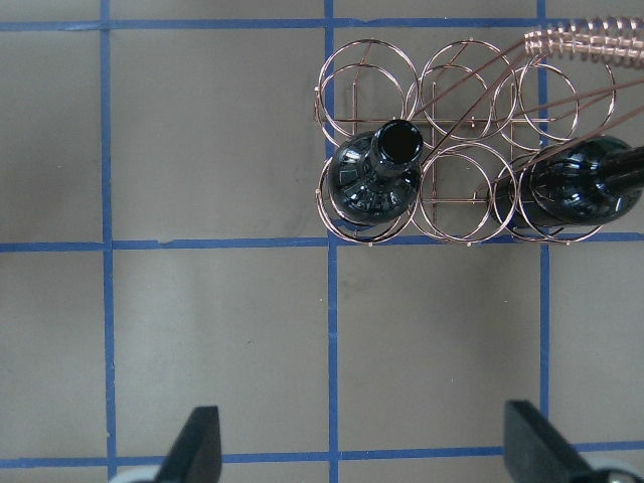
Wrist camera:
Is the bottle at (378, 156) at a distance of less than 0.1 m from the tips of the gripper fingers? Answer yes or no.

No

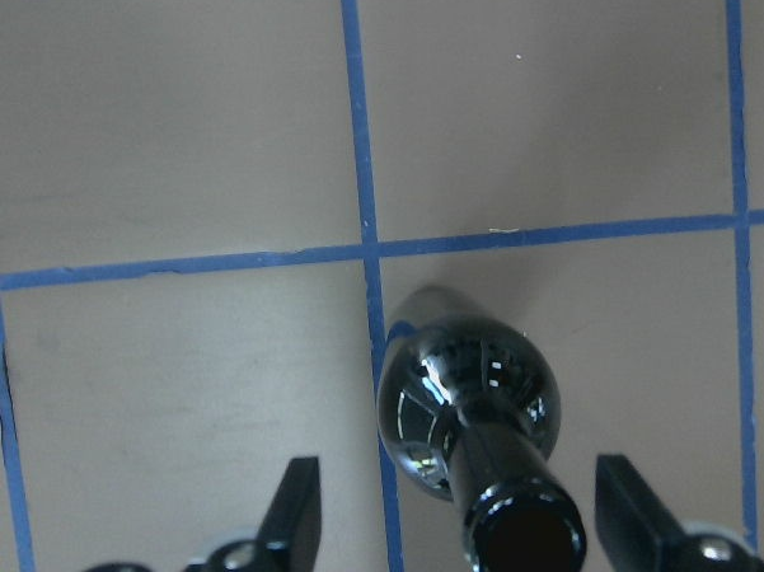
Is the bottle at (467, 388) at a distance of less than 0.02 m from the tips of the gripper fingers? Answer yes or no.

No

